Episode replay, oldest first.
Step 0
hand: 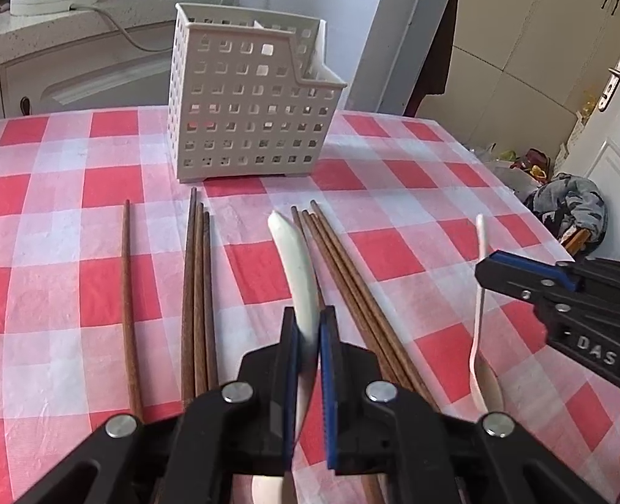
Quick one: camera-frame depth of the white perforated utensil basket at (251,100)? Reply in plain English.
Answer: From the lens, the white perforated utensil basket at (251,100) is about 29.2 centimeters away.
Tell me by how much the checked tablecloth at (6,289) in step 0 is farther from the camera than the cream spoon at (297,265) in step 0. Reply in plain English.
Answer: The difference in camera distance, the checked tablecloth at (6,289) in step 0 minus the cream spoon at (297,265) in step 0, is 8.1 centimeters.
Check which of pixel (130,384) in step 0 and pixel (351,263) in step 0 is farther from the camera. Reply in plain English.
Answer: Of the two, pixel (130,384) in step 0 and pixel (351,263) in step 0, the farther is pixel (351,263) in step 0.
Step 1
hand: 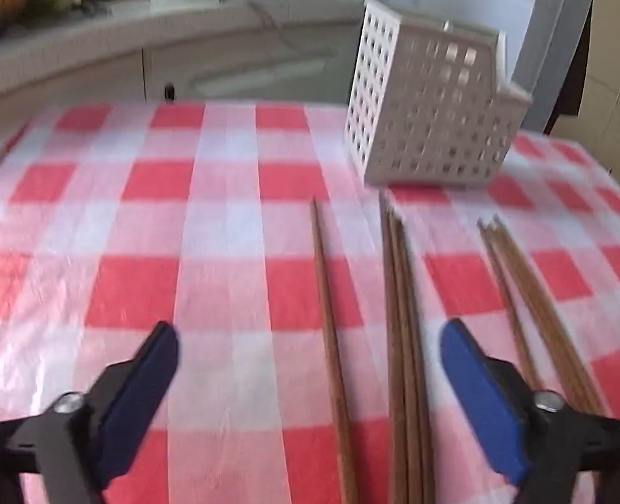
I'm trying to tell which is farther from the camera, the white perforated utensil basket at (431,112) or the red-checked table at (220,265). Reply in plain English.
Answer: Of the white perforated utensil basket at (431,112) and the red-checked table at (220,265), the one farther from the camera is the white perforated utensil basket.
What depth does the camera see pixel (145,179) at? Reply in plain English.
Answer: Seen from the camera, pixel (145,179) lies at a depth of 29.2 centimeters.
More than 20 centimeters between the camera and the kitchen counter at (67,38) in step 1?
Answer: Yes.
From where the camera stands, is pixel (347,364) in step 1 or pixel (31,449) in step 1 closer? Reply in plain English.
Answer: From the camera's viewpoint, the closer of pixel (347,364) in step 1 and pixel (31,449) in step 1 is pixel (31,449) in step 1.
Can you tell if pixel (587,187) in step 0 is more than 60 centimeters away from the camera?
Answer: Yes.
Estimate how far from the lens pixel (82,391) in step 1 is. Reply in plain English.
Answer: The estimated depth of pixel (82,391) in step 1 from the camera is 16.7 centimeters.
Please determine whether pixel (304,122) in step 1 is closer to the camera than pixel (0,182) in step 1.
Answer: No.
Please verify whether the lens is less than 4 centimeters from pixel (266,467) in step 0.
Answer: No.
